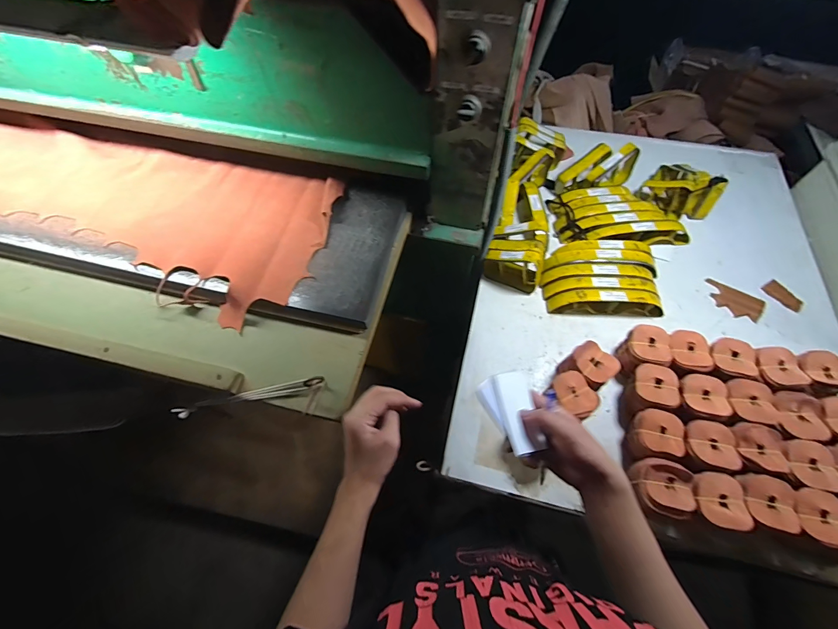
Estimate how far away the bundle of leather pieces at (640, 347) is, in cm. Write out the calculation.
Edge pixels: (615, 353), (671, 353)
Actual size ≈ 10.5 cm
Size in pixels = 671 - 615 = 56 px
Focal length ≈ 350 px
Depth = focal length × actual size / size in pixels = 350 × 10.5 / 56 = 65.6 cm
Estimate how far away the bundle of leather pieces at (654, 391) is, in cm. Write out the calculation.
Edge pixels: (674, 372), (623, 428)
Actual size ≈ 13.4 cm
Size in pixels = √((674 - 623)² + (428 - 372)²) = 76 px
Depth = focal length × actual size / size in pixels = 350 × 13.4 / 76 = 61.7 cm
